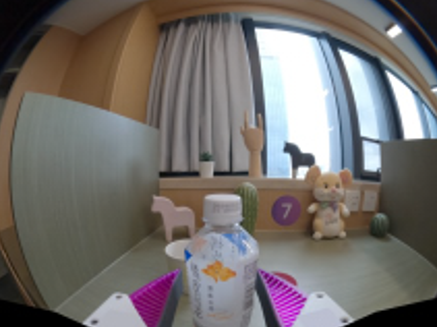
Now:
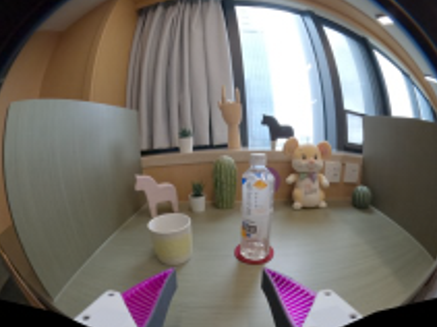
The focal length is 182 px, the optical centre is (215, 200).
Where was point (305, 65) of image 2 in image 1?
[322, 90]
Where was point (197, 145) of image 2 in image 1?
[217, 171]
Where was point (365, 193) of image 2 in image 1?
[383, 220]
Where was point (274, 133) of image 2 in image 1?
[295, 161]
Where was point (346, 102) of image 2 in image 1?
[363, 129]
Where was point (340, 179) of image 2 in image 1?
[359, 207]
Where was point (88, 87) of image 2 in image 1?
[108, 99]
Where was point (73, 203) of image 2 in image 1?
[84, 216]
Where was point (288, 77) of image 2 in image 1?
[307, 104]
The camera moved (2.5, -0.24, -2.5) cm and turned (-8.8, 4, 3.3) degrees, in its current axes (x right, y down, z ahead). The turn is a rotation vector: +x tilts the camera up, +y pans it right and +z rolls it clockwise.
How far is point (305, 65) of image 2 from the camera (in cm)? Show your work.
Match in image 1: (322, 90)
Lens distortion: too large to triangulate
Depth ≈ 100.4 cm
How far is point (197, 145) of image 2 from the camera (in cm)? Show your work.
Match in image 1: (217, 171)
Lens distortion: small
With the camera's turn undone = (217, 171) rotated by (8.8, -4, -3.3) degrees = (202, 142)
Shift in x = 202 − 197 = 5 px, too small to triangulate
Depth ≈ 94.2 cm
